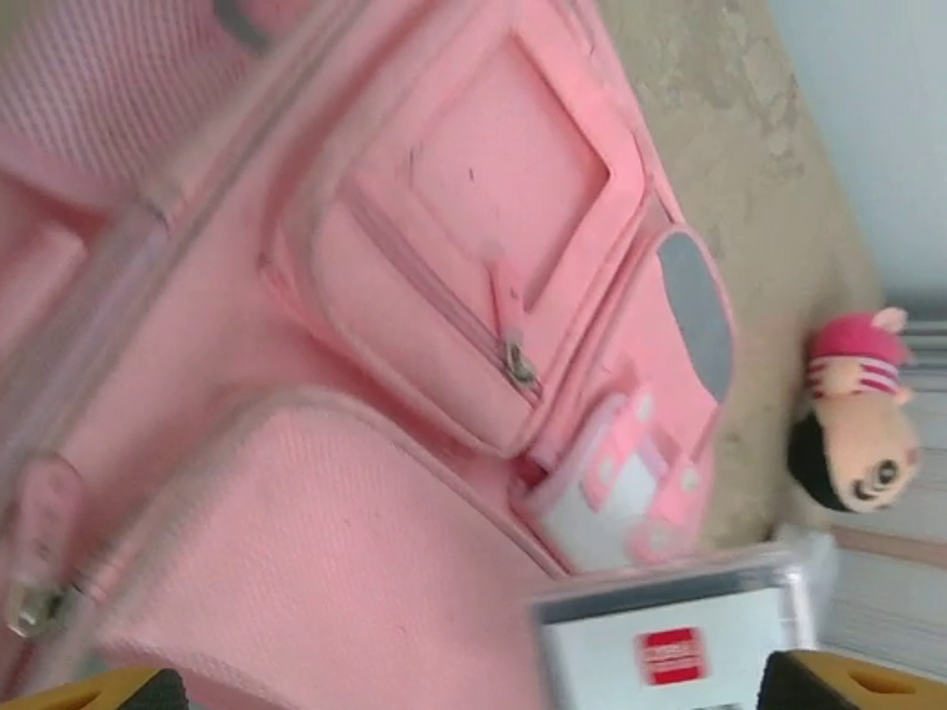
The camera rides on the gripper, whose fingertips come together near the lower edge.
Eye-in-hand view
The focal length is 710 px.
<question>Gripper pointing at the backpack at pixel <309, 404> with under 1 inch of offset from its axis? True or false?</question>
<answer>False.</answer>
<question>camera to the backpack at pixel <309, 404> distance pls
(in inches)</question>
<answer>Roughly 7.2 inches.</answer>
